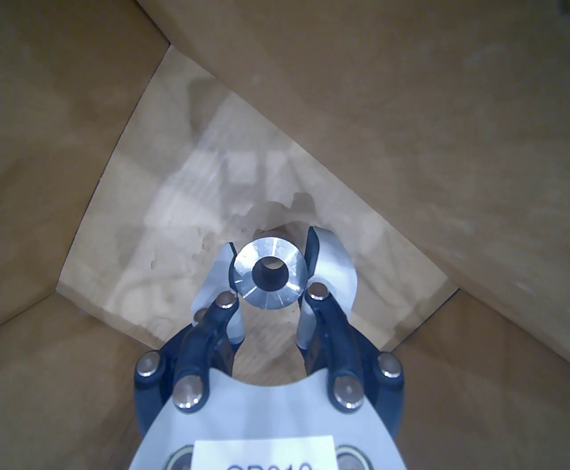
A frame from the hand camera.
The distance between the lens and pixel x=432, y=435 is 0.145 m.
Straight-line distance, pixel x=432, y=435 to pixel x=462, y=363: 0.056 m.
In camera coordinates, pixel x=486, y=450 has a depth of 0.115 m.
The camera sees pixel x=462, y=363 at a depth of 0.158 m.
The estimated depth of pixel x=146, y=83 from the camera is 0.141 m.
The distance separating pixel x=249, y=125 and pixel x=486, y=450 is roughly 0.260 m.
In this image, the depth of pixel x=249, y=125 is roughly 0.151 m.
